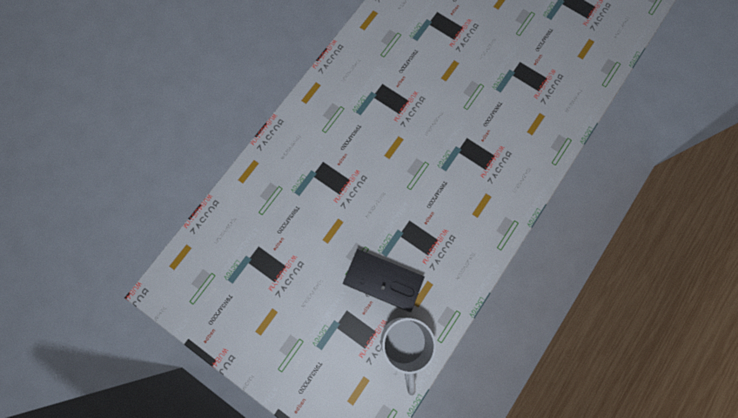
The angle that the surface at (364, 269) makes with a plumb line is 90 deg.
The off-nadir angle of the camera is 13 deg.
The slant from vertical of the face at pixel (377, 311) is 90 deg.
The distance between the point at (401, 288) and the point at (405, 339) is 85 millimetres.
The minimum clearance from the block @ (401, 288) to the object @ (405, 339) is 10 millimetres.
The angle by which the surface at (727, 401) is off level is 90 deg.
